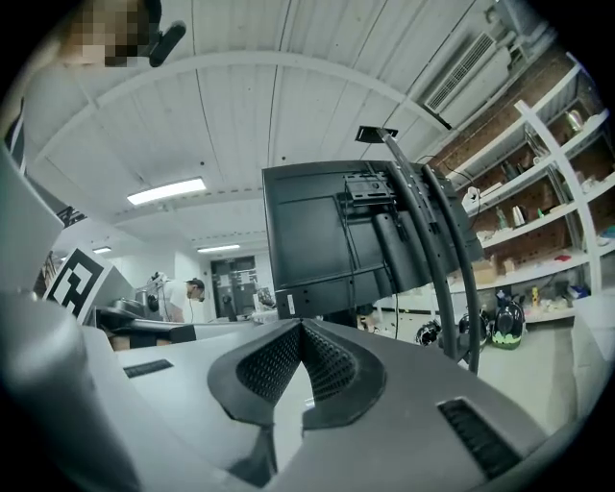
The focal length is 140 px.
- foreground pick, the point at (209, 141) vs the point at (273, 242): the point at (273, 242)
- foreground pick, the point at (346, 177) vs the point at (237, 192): the point at (346, 177)
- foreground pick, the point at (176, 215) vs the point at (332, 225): the point at (332, 225)
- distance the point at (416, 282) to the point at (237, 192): 2.741 m
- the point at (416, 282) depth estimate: 0.441 m
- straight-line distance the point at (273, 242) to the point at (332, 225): 0.231 m
